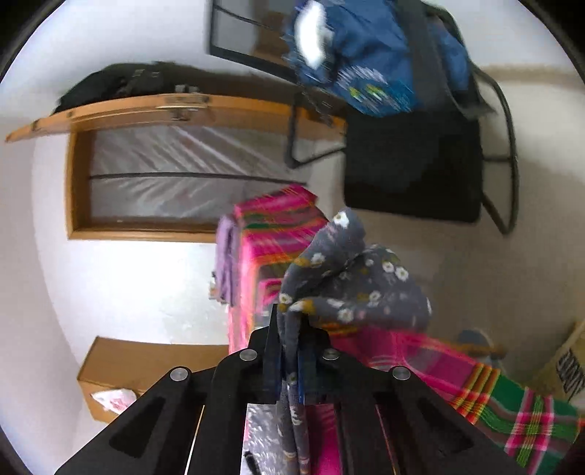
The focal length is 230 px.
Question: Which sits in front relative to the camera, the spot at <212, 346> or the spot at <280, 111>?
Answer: The spot at <280, 111>.

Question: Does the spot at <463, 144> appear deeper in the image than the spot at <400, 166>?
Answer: No.

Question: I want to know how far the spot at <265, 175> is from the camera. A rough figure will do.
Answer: About 70 inches.

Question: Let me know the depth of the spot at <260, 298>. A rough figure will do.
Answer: About 10 inches.

